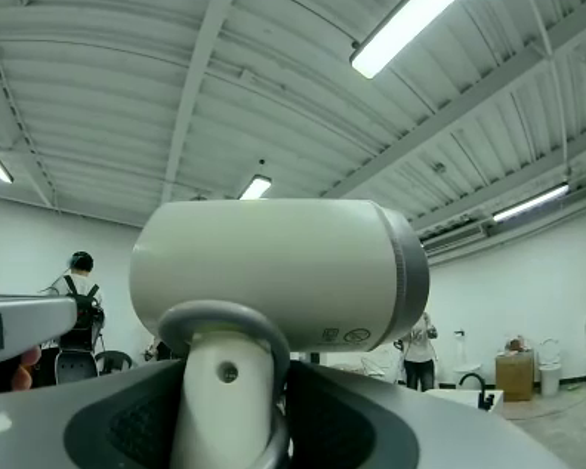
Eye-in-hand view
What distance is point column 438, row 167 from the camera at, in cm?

Close to 263.6 cm.

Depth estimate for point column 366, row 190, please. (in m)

Roughly 3.066 m from the viewpoint.

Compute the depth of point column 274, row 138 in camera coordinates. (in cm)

Roughly 221.8 cm.

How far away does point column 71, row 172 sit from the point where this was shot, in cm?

That's 212.6 cm.

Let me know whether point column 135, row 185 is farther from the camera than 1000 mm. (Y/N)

Y

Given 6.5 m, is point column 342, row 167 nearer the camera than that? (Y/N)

Y

